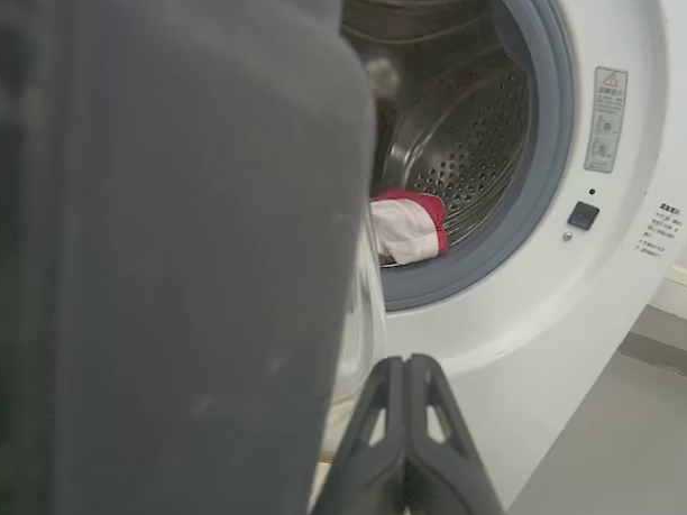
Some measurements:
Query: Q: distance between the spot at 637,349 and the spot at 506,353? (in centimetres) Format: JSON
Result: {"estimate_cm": 100.7}
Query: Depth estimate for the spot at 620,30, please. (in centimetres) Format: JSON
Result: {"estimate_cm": 38.5}
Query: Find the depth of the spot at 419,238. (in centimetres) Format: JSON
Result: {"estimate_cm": 52.4}
